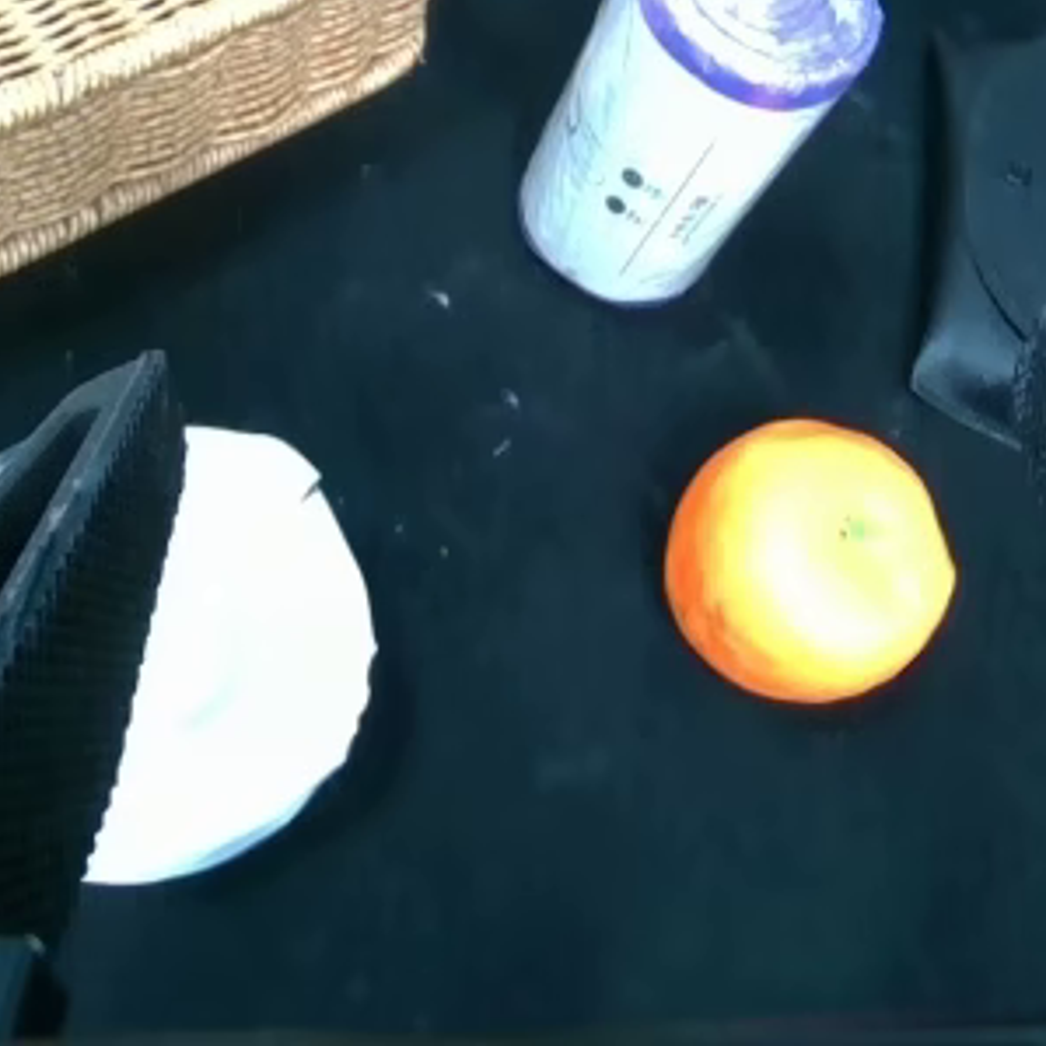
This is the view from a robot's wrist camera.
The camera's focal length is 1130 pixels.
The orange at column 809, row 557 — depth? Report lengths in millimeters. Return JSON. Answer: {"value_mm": 283}
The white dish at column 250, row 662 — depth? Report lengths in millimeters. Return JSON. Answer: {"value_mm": 255}
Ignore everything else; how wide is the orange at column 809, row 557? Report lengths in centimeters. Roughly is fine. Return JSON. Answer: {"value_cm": 7}
